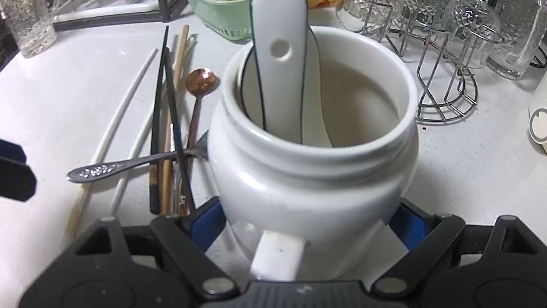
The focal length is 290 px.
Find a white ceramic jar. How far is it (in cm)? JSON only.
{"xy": [332, 199], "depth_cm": 7.7}
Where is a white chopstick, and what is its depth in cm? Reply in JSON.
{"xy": [74, 218], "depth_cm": 16.7}
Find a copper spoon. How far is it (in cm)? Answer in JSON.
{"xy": [202, 82], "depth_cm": 26.7}
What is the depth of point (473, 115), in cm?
27.2
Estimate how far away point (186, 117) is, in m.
0.244
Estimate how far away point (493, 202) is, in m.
0.202
